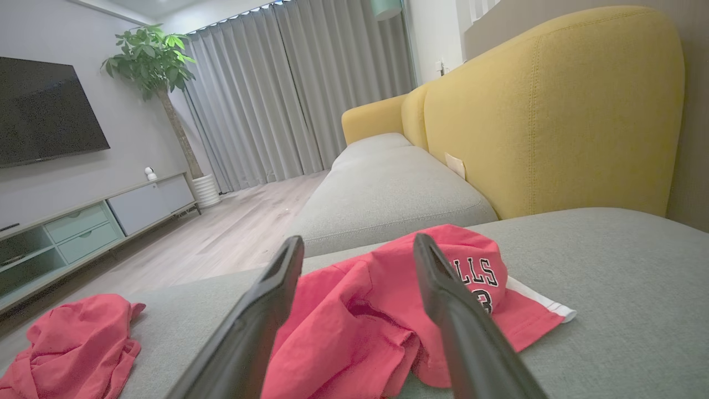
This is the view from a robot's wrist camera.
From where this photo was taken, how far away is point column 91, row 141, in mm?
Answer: 2220 mm
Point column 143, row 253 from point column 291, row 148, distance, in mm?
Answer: 2226 mm
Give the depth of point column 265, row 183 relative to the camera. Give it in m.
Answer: 3.98 m
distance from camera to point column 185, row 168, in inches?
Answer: 135 in
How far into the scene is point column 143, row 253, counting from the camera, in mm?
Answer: 2142 mm
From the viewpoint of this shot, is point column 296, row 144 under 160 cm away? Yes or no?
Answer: no
